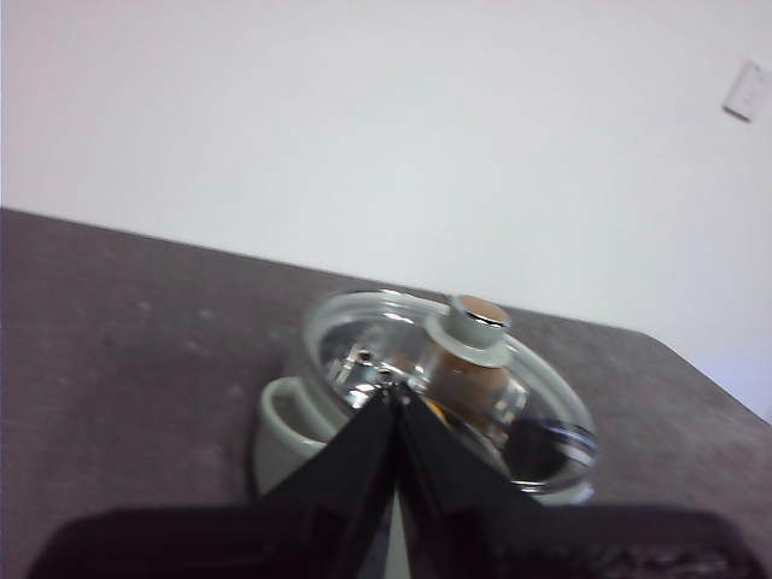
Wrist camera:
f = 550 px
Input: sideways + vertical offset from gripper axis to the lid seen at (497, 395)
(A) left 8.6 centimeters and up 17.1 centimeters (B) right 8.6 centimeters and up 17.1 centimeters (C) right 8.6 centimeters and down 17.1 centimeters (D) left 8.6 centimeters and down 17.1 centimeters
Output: C
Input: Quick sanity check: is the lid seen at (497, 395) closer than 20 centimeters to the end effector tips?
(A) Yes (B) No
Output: B
